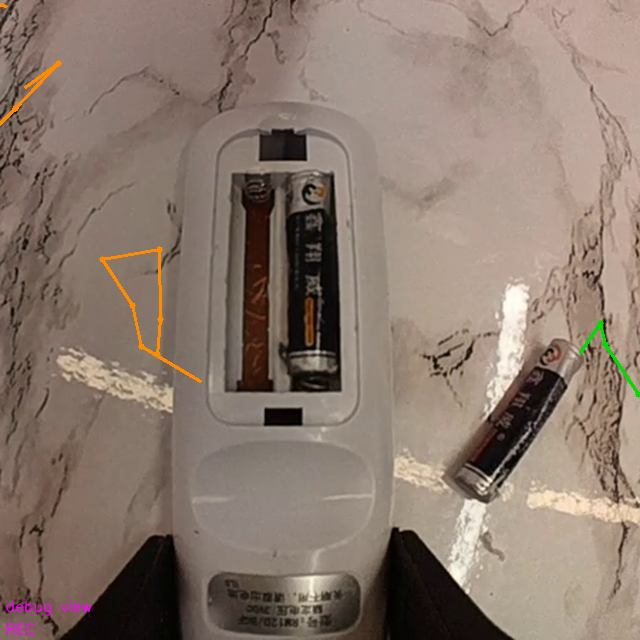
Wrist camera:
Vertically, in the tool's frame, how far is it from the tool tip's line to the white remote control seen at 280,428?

Up: 32 millimeters

